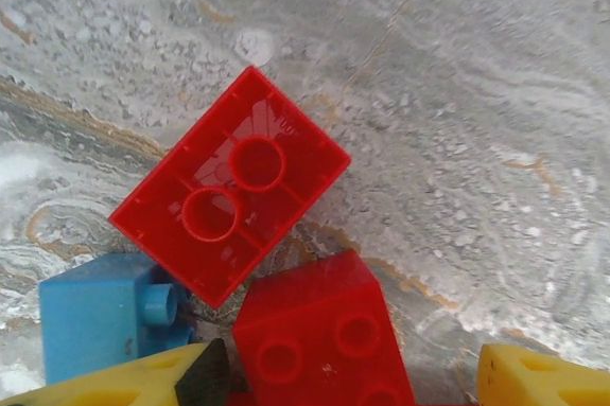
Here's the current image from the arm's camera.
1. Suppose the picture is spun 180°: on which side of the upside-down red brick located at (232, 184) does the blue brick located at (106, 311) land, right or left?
Right.
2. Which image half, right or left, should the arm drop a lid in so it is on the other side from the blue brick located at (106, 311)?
Right.
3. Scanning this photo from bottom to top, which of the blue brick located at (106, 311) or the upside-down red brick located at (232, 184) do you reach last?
The upside-down red brick.
